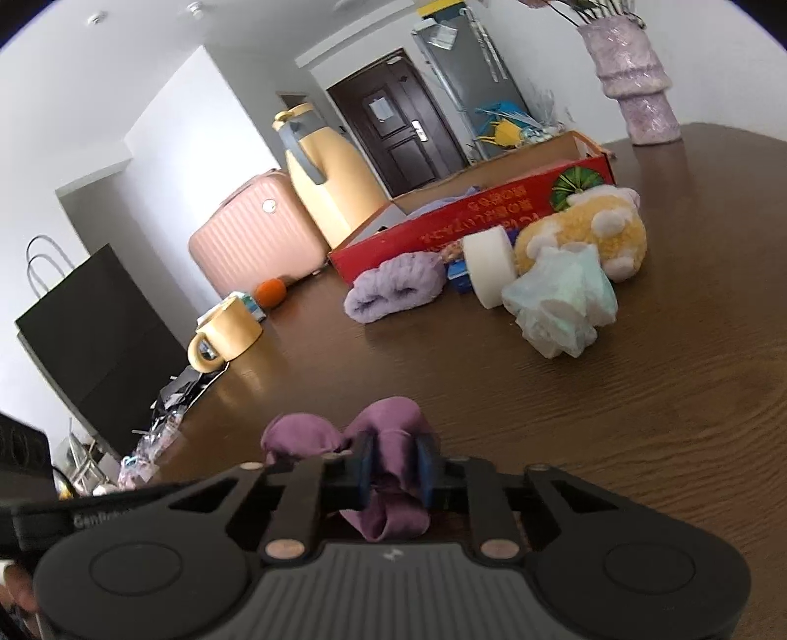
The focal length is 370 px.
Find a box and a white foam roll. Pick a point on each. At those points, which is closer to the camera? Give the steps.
Box: at (517, 180), depth ≈ 30.2 cm
White foam roll: at (487, 249), depth ≈ 25.4 cm
Comparison: 25.4 < 30.2
Closer: white foam roll
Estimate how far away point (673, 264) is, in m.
0.205
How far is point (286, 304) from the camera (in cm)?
67.4
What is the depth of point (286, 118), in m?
0.520
